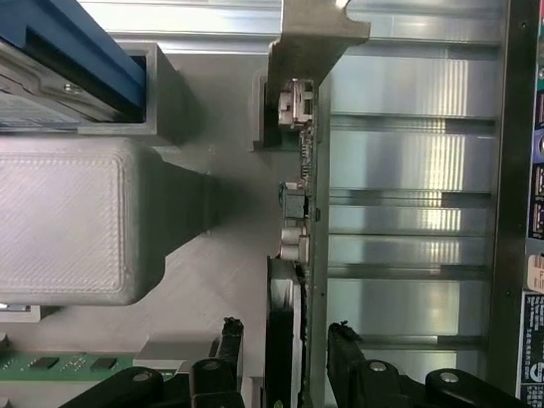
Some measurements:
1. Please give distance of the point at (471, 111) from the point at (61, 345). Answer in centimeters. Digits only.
25.3
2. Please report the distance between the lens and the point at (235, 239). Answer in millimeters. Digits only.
206
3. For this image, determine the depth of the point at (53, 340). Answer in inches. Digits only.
8.0
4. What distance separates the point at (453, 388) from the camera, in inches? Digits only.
3.6
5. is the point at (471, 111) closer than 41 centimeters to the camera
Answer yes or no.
yes
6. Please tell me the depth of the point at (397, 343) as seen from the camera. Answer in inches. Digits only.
8.4
